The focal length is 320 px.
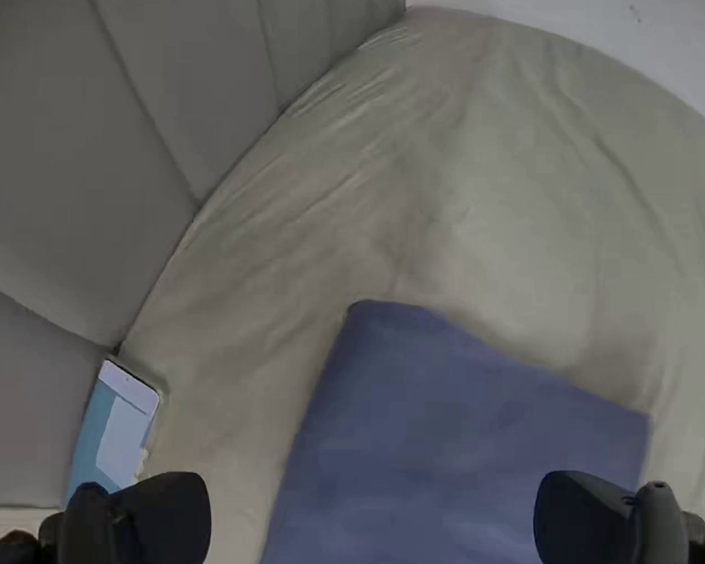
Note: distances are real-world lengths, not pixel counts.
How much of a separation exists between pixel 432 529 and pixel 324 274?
166mm

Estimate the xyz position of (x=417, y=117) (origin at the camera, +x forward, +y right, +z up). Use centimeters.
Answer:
(28.6, 6.1, 16.4)

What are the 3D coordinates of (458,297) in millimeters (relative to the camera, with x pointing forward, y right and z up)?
(190, 66, -9)

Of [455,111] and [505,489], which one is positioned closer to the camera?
[505,489]

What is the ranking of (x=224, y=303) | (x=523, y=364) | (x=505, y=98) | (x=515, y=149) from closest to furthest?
(x=523, y=364)
(x=224, y=303)
(x=515, y=149)
(x=505, y=98)

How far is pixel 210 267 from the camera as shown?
0.703 feet

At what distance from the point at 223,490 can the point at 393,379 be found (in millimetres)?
119

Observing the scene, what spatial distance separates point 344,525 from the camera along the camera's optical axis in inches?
5.26

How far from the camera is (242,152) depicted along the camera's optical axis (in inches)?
10.95

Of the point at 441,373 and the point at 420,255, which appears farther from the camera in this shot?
the point at 420,255

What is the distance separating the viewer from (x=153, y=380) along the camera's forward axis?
0.178 metres

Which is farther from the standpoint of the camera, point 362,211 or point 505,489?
point 362,211

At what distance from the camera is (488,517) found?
127 mm

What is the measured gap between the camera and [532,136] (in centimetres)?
27.0

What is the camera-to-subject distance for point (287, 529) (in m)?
0.135

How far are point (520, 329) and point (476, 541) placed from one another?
0.129m

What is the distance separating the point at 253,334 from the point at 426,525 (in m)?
0.150

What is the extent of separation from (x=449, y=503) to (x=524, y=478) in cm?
4.6

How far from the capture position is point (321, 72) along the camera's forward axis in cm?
35.5

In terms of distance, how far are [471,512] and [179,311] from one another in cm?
22.2

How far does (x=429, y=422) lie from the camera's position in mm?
154

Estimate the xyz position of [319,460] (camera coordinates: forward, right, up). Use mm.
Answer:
(150, -19, -94)

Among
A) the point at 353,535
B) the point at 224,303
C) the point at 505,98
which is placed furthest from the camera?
the point at 505,98
